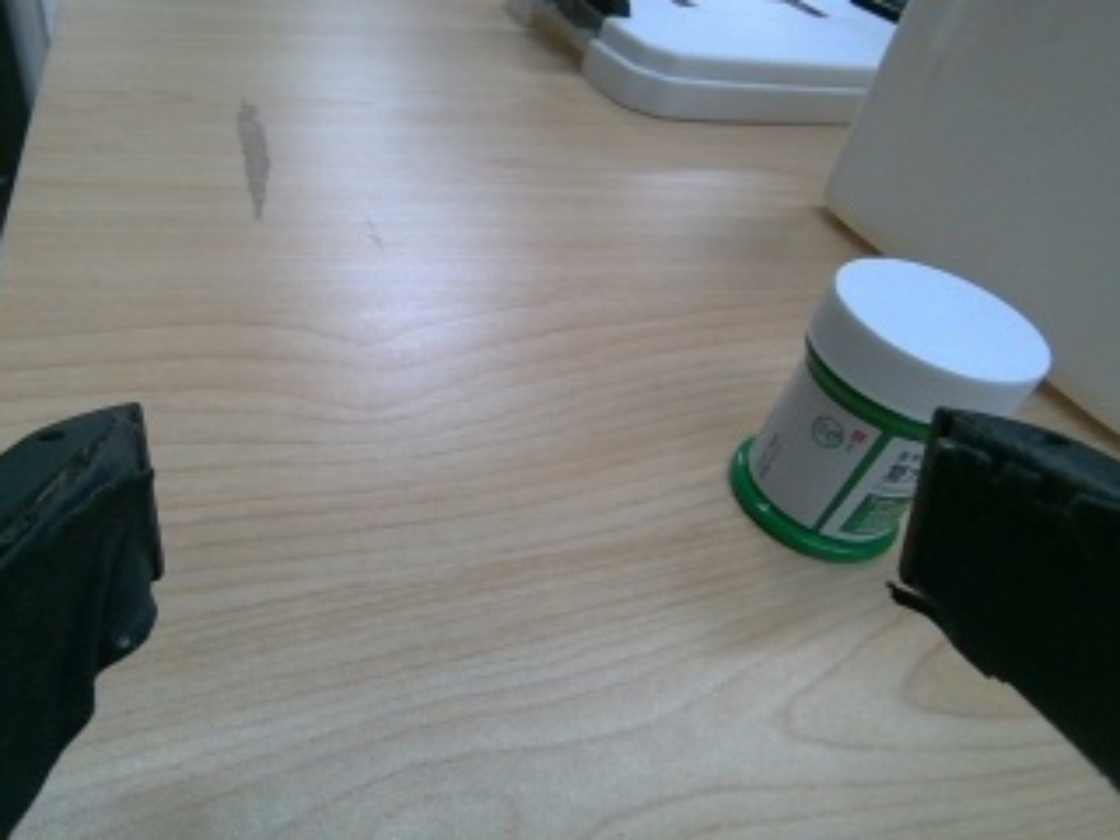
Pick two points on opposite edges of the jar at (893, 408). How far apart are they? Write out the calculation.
Actual size ≈ 6.6 cm
Endpoints: (811, 555), (965, 280)
Apparent size = √((965 − 811)² + (555 − 280)²) = 315 px
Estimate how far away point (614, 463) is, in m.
0.179
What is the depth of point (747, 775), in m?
0.128
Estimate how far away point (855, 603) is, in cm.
15.9
